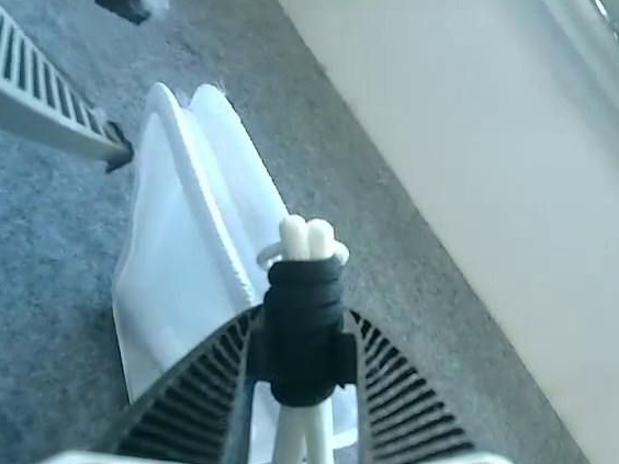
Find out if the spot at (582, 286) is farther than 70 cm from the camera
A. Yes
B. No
B

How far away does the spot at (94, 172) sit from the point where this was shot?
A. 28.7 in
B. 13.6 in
B

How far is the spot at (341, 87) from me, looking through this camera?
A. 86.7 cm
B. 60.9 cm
B

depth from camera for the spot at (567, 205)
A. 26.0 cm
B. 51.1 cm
B

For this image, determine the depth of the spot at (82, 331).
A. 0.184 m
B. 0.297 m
B

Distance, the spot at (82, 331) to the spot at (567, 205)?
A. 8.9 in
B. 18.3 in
B

